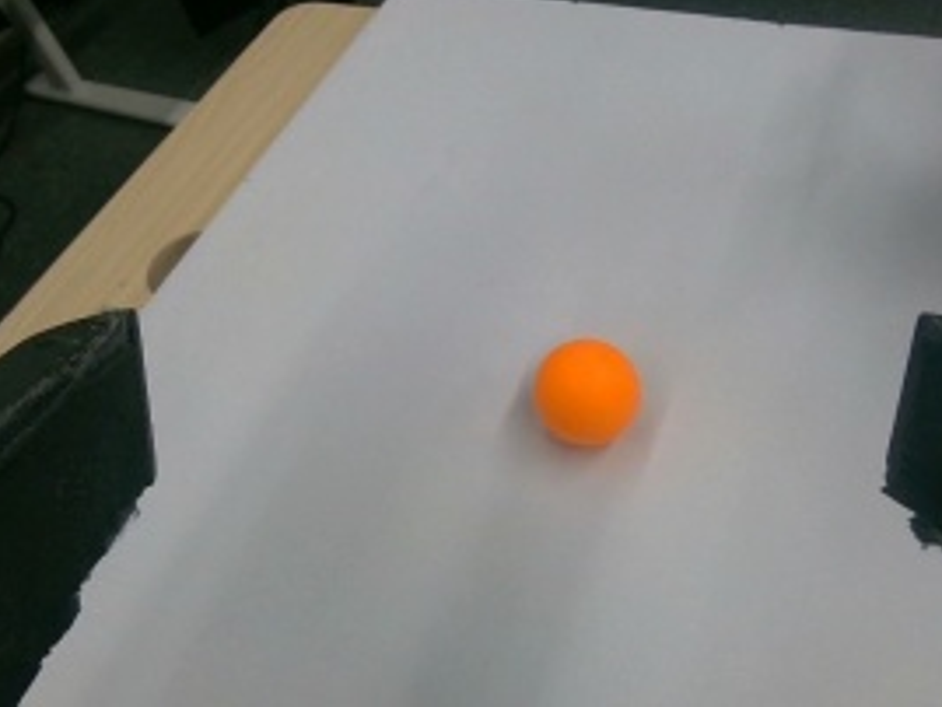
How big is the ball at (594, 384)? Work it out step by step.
Actual span ≈ 4.0 cm
Endpoints: (548, 431), (625, 354)
Apparent span = √((625 − 548)² + (431 − 354)²) = 109 px
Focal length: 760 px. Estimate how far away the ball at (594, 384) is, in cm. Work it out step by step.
Distance = focal length × actual span / apparent span = 760 × 4.0 / 109 = 27.9 cm
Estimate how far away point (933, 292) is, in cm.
31.9
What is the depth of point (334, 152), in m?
0.431
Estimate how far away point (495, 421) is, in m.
0.314
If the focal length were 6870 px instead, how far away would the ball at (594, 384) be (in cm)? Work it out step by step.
Distance = focal length × actual span / apparent span = 6870 × 4.0 / 109 = 252.1 cm
